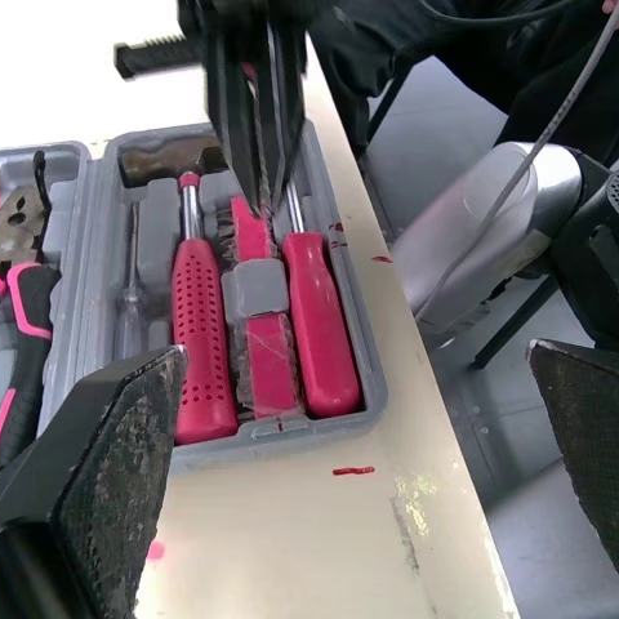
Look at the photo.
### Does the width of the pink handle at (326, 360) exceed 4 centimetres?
No.

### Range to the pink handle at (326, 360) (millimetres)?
Somewhere near 197 millimetres.

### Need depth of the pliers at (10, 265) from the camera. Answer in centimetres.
Roughly 23.4 centimetres from the viewpoint.

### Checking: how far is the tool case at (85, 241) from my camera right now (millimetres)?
Roughly 235 millimetres from the viewpoint.

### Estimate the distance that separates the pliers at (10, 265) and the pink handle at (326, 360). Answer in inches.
Roughly 6.2 inches.

